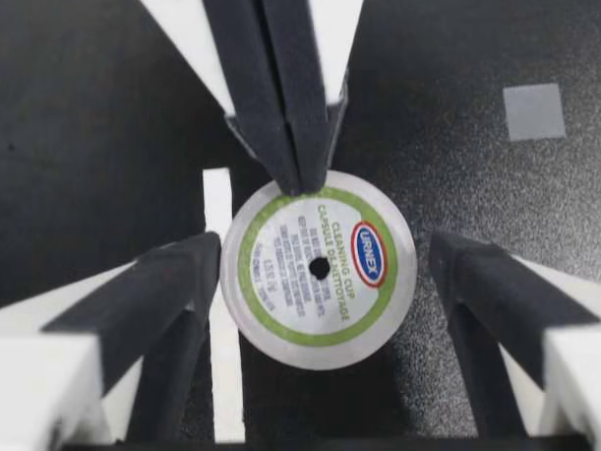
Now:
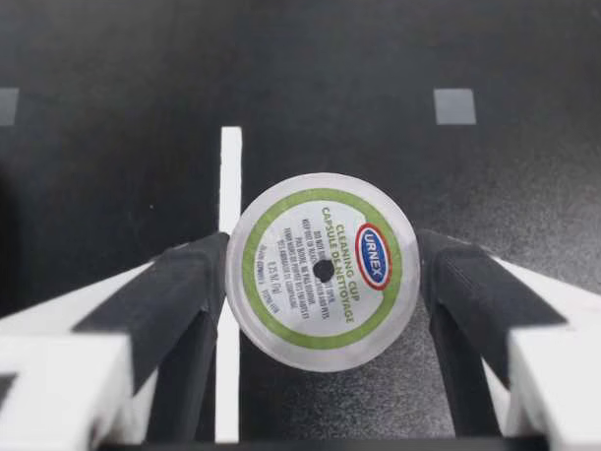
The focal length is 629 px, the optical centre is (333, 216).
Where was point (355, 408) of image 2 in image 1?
out of view
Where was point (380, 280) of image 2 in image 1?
moved
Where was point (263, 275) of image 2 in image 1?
moved
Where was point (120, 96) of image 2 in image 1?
[56, 134]
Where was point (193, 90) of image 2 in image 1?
[157, 117]
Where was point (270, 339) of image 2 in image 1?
moved
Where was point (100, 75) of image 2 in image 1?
[26, 105]
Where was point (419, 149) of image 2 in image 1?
[485, 180]
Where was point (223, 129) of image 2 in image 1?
[204, 173]
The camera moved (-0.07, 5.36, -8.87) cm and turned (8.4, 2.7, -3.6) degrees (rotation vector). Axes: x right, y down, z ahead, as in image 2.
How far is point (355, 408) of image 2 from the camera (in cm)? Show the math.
In image 1: out of view, so can't triangulate
Estimated depth ≈ 26.1 cm
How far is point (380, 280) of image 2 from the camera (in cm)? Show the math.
In image 1: it moved, so can't triangulate
Estimated depth ≈ 12.4 cm
